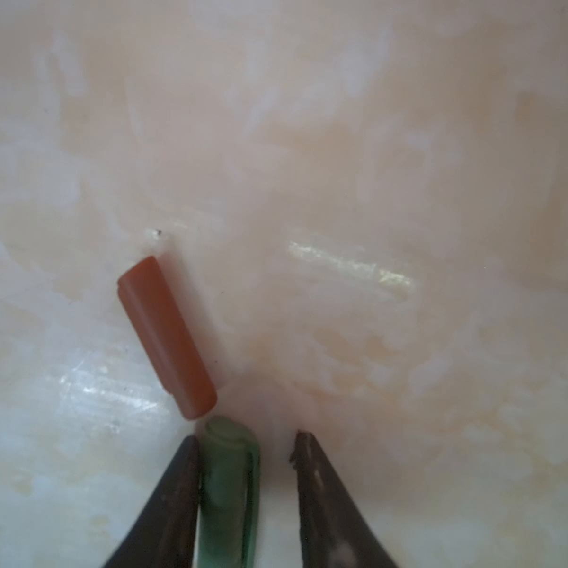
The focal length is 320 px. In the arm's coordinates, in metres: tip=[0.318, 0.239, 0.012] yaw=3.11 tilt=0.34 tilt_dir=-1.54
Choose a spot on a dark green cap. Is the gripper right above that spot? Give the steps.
Dark green cap: pixel (227, 482)
Spot straight below the gripper: (245, 455)
Offset right in the image ≈ -0.005 m
Offset up in the image ≈ -0.004 m
Image right, in the arm's axes = (cos(yaw), sin(yaw)) = (cos(3.11), sin(3.11)) = (-1.000, 0.032)
Image up, in the arm's axes = (-sin(yaw), cos(yaw)) = (-0.032, -1.000)
Move = offset right · image right + offset up · image up = -0.005 · (-1.000, 0.032) + (-0.004) · (-0.032, -1.000) = (0.005, 0.004) m
Target = tip + move = (0.318, 0.239) + (0.005, 0.004) = (0.323, 0.243) m
Length of the move = √(0.005² + 0.004²) = 0.006 m
Lined up (within 0.02 m)? 0.006 < 0.02, so yes
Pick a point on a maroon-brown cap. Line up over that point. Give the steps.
Maroon-brown cap: pixel (165, 340)
Spot straight below the gripper: (245, 455)
Offset right in the image ≈ -0.022 m
Offset up in the image ≈ 0.034 m
Image right, in the arm's axes = (cos(yaw), sin(yaw)) = (cos(3.11), sin(3.11)) = (-1.000, 0.032)
Image up, in the arm's axes = (-sin(yaw), cos(yaw)) = (-0.032, -1.000)
Move = offset right · image right + offset up · image up = -0.022 · (-1.000, 0.032) + 0.034 · (-0.032, -1.000) = (0.021, -0.035) m
Target = tip + move = (0.318, 0.239) + (0.021, -0.035) = (0.339, 0.204) m
Length of the move = √(0.021² + (-0.035)²) = 0.041 m
Already lined up (within 0.02 m)? 0.041 ≥ 0.02, so no
